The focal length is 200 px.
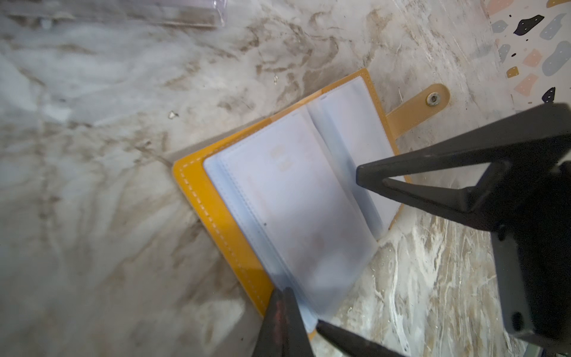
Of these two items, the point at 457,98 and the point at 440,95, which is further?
the point at 457,98

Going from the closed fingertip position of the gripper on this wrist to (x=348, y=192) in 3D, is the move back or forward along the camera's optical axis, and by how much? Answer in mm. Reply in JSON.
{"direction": "forward", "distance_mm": 29}

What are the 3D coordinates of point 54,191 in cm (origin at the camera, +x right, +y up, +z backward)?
(-7.7, -0.1, -6.8)

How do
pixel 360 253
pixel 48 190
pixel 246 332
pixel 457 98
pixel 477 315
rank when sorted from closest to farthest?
pixel 48 190, pixel 246 332, pixel 360 253, pixel 477 315, pixel 457 98

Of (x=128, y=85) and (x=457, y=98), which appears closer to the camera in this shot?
(x=128, y=85)

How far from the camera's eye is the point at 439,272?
0.600 feet

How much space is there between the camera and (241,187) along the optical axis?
90mm

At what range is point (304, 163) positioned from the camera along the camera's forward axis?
10.8 centimetres

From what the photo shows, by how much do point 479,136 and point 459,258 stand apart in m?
0.175

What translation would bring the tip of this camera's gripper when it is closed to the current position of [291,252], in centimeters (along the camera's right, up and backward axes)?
(0.5, 2.2, -0.3)

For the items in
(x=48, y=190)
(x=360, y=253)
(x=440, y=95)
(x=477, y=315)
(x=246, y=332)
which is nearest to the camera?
(x=48, y=190)

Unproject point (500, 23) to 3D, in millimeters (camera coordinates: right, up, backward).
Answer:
(545, 383, -503)

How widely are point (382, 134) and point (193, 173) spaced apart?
13.7 cm

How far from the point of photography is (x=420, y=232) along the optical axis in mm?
177

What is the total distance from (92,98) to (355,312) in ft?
0.543

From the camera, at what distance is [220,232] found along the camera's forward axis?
0.285ft

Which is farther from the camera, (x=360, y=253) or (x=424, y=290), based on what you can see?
(x=424, y=290)

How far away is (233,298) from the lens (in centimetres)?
9.1

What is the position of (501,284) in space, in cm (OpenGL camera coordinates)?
(10.9, -4.5, -10.0)

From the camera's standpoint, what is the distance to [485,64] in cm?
38.1

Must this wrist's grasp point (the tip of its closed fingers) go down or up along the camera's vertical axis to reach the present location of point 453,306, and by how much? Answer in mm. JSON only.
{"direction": "down", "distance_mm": 51}

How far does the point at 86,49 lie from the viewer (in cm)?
7.9

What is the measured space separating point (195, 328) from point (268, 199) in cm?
5.8

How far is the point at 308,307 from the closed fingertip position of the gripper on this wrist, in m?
0.016

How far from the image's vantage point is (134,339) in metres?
0.072

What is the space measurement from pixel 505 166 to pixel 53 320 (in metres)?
0.176

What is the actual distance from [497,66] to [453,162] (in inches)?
21.63
